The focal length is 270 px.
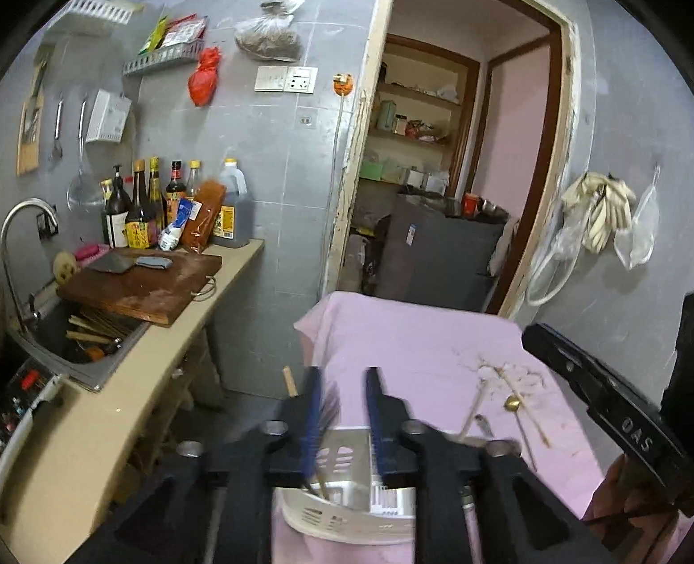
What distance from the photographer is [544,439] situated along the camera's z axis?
0.30 metres

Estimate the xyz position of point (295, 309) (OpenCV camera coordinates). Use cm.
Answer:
(-17.8, 9.4, 94.1)

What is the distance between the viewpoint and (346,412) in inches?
13.29

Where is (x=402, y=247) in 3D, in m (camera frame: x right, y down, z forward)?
(0.289, -0.181, 1.404)

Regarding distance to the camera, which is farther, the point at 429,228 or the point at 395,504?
the point at 429,228

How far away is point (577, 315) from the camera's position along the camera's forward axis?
692 millimetres

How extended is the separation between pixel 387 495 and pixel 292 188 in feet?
2.50

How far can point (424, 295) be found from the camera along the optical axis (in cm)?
133.7

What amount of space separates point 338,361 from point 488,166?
167.8cm

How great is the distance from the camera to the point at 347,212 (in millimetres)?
809

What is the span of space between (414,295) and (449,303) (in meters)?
0.20

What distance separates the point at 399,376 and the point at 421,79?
2168 millimetres

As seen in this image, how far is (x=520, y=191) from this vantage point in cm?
115.8

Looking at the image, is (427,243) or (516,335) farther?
(427,243)

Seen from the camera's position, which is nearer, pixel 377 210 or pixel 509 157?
pixel 509 157

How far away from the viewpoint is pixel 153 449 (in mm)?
470

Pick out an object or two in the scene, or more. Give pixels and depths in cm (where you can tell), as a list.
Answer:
- utensil holder (347, 503)
- chopstick (290, 381)
- pink-covered table (414, 351): 47.6 cm
- fork (331, 403)

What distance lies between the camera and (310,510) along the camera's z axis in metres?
0.15
